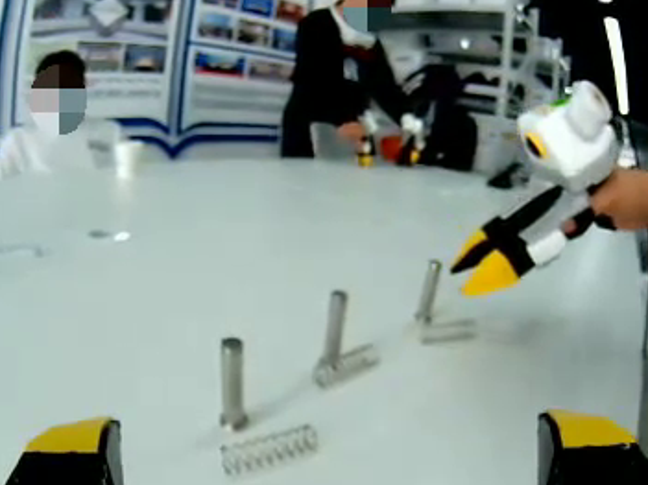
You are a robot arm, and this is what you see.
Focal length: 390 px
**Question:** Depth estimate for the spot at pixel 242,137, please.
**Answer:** 101.5 inches

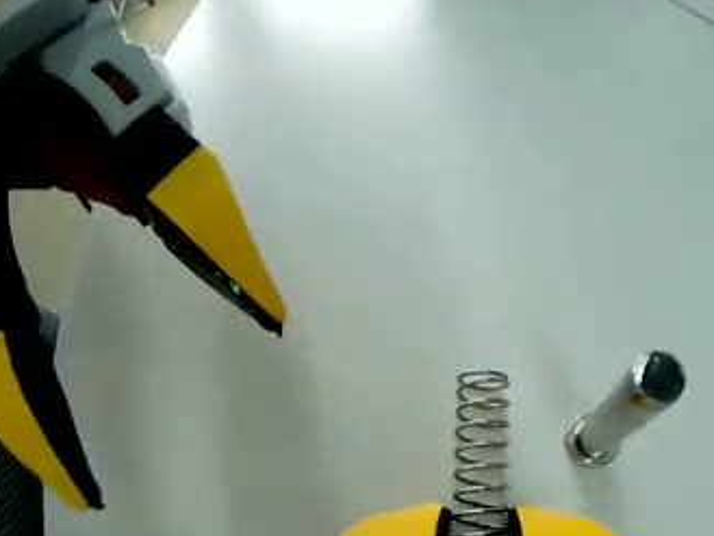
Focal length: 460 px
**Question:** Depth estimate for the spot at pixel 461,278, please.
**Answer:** 6.2 inches

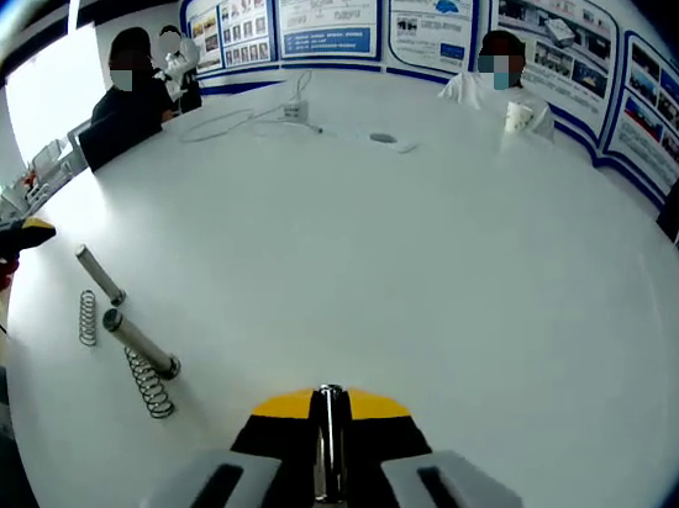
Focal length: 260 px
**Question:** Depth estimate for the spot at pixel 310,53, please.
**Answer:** 77.8 inches

